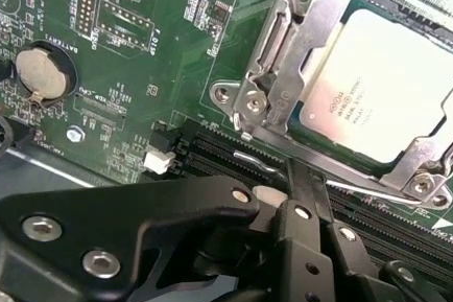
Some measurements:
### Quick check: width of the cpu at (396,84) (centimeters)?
roughly 4.5 centimeters

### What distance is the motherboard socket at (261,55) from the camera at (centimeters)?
roughly 13.8 centimeters

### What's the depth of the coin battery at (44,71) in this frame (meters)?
roughly 0.156 meters

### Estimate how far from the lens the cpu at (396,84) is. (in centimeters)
roughly 13.4 centimeters

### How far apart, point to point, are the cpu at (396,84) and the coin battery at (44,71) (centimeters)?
roughly 13.0 centimeters

